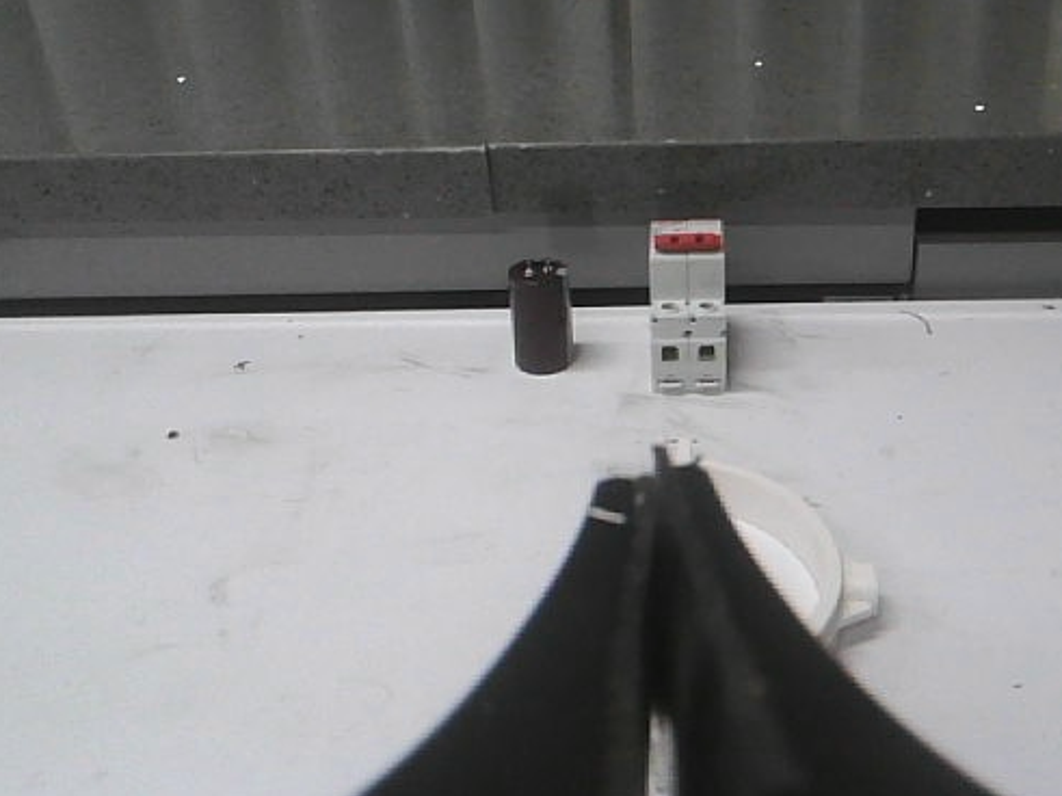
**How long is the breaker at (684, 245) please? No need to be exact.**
3 inches

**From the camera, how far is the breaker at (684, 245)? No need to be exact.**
19 inches

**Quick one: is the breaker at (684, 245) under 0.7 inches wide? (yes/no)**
no

